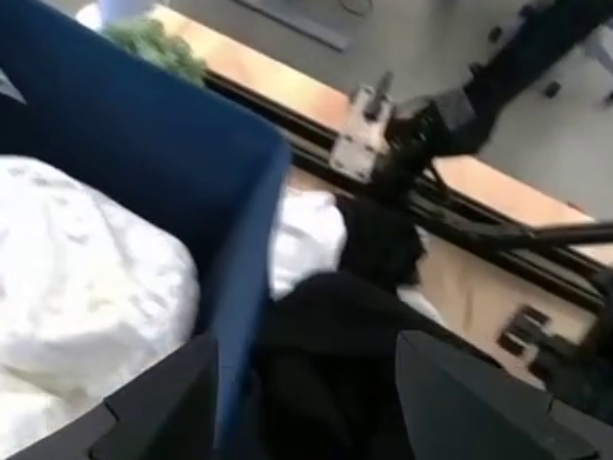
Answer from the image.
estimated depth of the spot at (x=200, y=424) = 8 cm.
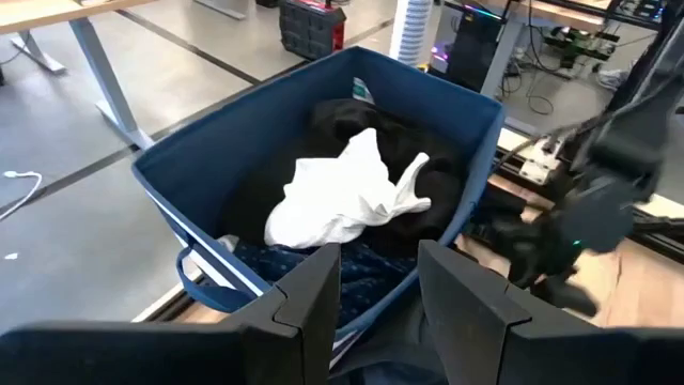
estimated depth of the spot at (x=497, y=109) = 43 cm.
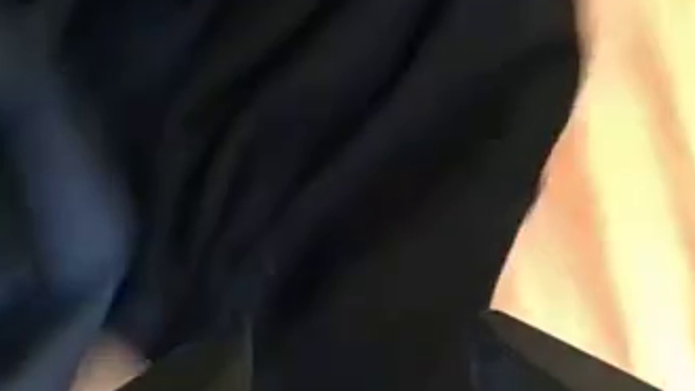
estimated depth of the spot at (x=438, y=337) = 23 cm.
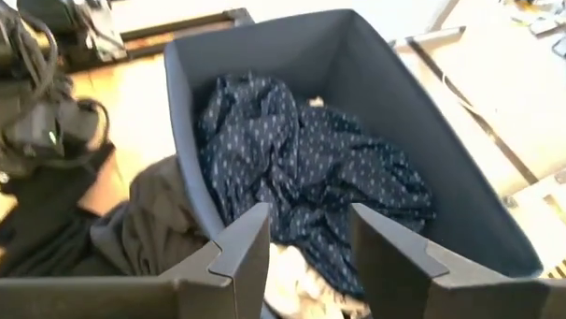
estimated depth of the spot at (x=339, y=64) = 48 cm.
